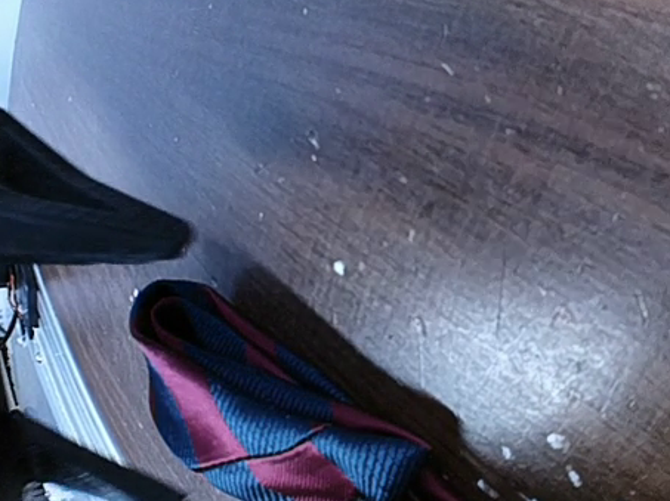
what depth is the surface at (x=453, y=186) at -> About 8.2cm
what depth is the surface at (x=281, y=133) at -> About 11.4cm
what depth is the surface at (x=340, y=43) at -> About 9.7cm
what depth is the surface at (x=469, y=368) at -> About 8.3cm
